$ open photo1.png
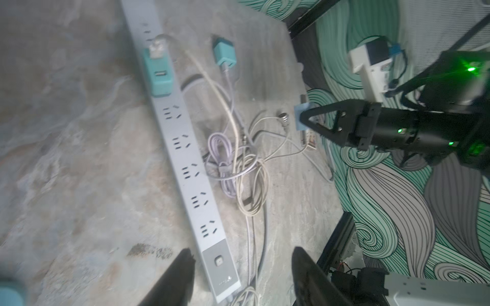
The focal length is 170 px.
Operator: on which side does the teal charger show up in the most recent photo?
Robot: left
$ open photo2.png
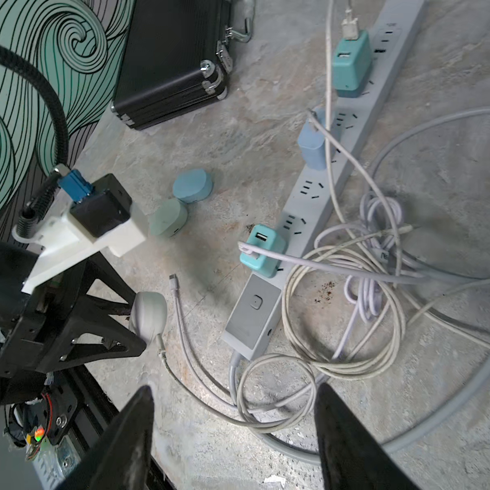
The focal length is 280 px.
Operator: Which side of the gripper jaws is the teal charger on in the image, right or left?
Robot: right
